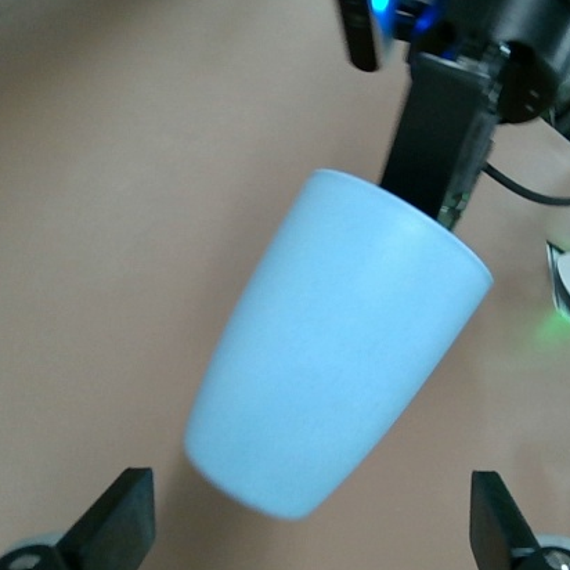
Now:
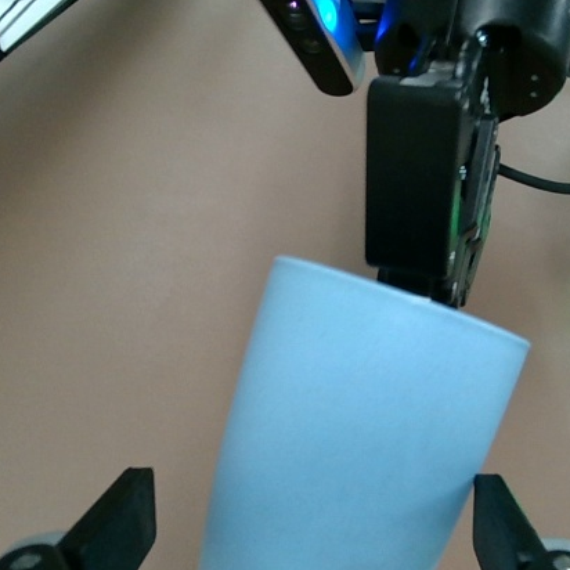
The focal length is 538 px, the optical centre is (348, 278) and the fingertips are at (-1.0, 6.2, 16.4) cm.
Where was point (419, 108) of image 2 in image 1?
[452, 84]
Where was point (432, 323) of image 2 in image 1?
[433, 237]
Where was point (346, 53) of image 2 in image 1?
[384, 35]
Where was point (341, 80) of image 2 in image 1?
[370, 58]
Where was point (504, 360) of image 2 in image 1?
[474, 282]
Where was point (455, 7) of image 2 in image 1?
[489, 19]
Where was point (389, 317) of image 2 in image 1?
[402, 226]
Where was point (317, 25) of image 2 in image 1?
[366, 4]
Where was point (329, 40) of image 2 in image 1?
[372, 21]
